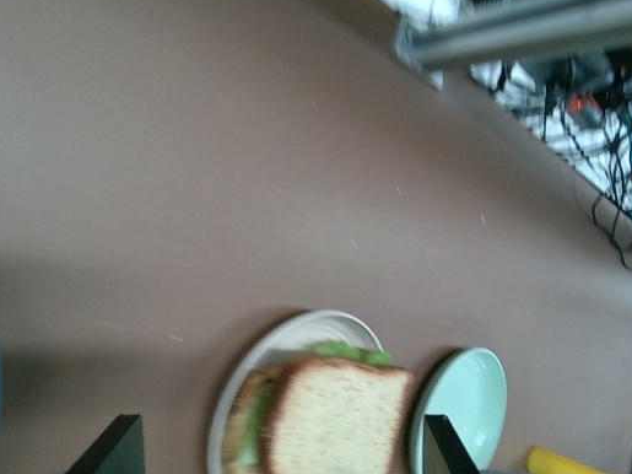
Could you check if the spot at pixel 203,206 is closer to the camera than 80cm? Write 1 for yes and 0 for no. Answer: 1
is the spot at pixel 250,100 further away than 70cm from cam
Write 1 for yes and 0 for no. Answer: 0
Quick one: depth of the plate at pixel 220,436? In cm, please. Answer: approx. 37.2cm
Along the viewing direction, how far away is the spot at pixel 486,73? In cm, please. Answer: approx. 59.3cm
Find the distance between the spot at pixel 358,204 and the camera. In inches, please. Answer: approx. 18.4in
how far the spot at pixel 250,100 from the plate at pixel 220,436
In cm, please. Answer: approx. 26.7cm
